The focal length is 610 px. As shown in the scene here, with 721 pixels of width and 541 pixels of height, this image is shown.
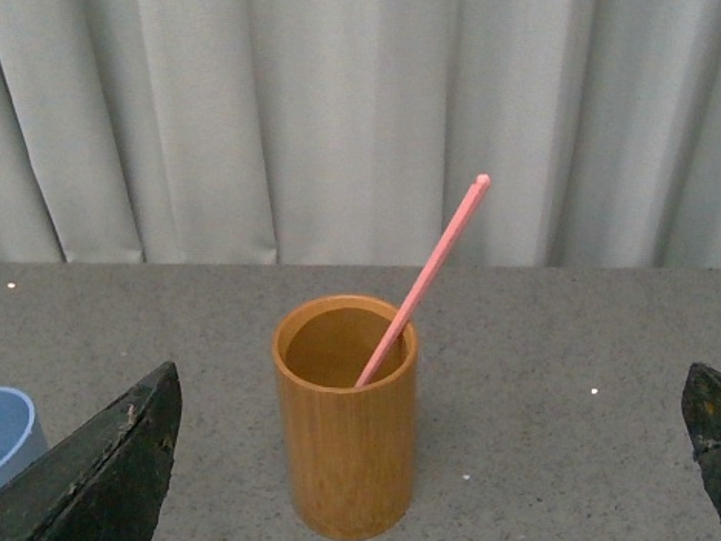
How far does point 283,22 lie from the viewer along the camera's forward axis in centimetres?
53.3

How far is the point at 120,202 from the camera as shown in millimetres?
615

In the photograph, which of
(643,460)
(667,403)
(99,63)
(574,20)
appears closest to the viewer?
(643,460)

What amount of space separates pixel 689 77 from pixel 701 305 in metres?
0.212

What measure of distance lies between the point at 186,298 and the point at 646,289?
0.449m

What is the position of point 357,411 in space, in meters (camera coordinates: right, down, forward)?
(-0.002, 0.073, 0.324)

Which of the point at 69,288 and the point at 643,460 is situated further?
the point at 69,288

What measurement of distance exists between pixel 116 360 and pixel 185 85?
243mm

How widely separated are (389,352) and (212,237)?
0.321 meters

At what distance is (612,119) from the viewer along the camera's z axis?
59.7cm

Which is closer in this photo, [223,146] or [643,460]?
[643,460]

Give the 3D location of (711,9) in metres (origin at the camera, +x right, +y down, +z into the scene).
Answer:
(0.296, -0.220, 0.498)

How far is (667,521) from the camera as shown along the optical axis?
39.0cm

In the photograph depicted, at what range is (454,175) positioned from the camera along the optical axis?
0.625 m

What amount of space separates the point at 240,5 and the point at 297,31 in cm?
5.4

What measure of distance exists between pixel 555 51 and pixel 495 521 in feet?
1.244

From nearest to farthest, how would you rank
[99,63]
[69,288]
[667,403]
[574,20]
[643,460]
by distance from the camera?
[643,460] → [667,403] → [574,20] → [99,63] → [69,288]

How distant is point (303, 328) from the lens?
36.4cm

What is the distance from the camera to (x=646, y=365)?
1.670ft

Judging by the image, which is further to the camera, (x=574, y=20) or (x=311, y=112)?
(x=311, y=112)

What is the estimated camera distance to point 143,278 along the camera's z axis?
2.039 feet

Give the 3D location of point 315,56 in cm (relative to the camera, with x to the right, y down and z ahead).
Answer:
(-4.0, -19.1, 53.7)

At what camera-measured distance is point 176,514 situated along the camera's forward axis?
40.0cm
